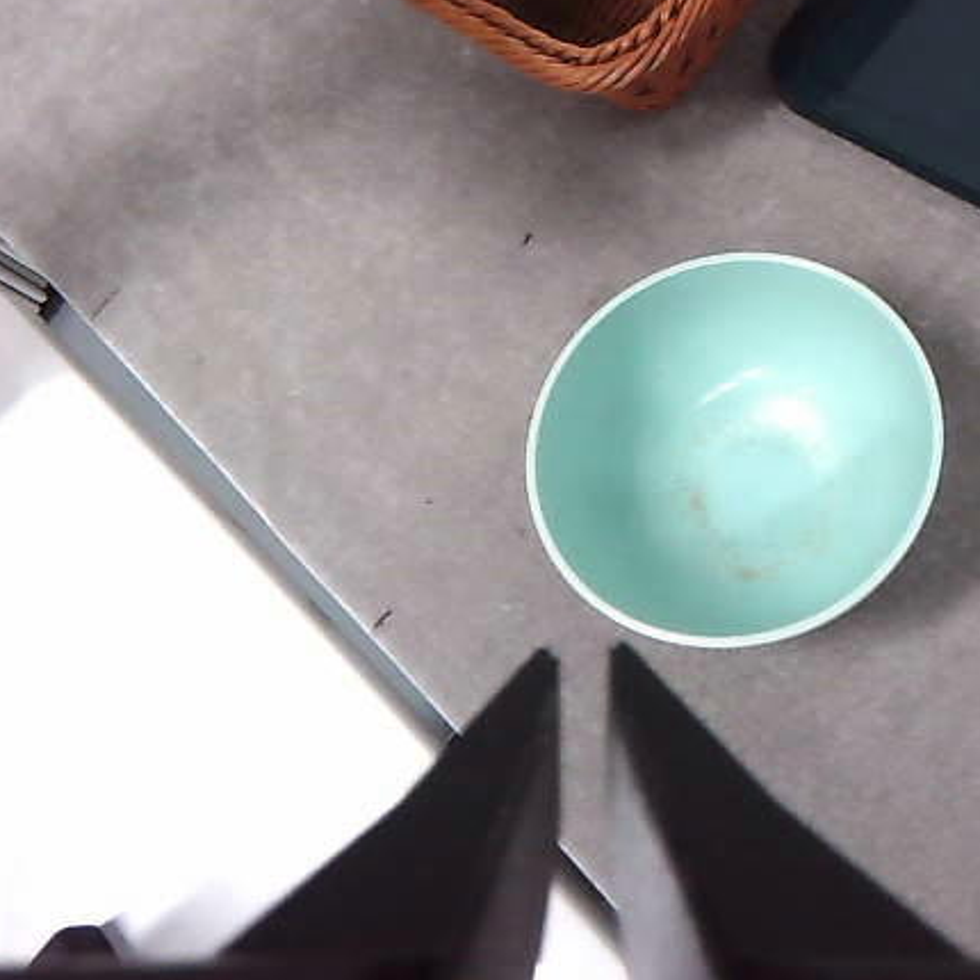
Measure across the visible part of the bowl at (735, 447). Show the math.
Physical size ≈ 12.1 cm
Edge pixels: (527, 450), (942, 450)
Size in pixels = 942 - 527 = 415 px
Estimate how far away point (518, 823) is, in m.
0.087
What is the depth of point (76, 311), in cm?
48.5
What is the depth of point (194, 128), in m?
0.497
